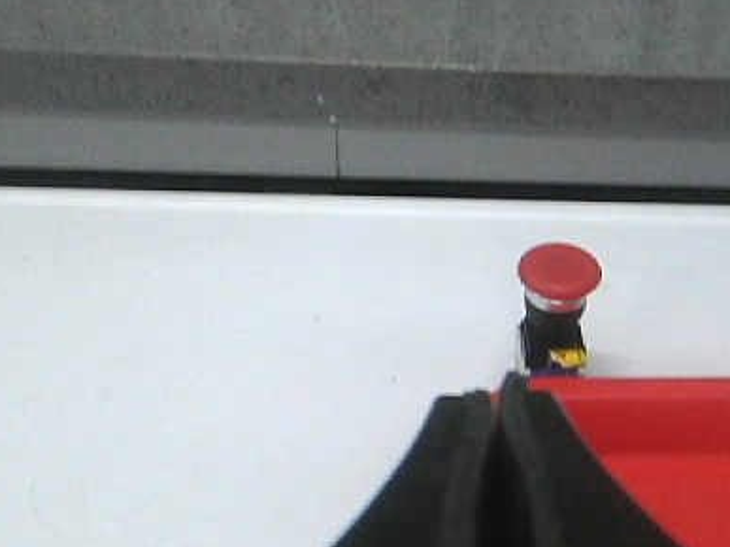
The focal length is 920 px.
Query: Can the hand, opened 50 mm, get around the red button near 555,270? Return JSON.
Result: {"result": true}
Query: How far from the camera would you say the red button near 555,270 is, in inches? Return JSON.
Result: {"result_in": 16.6}
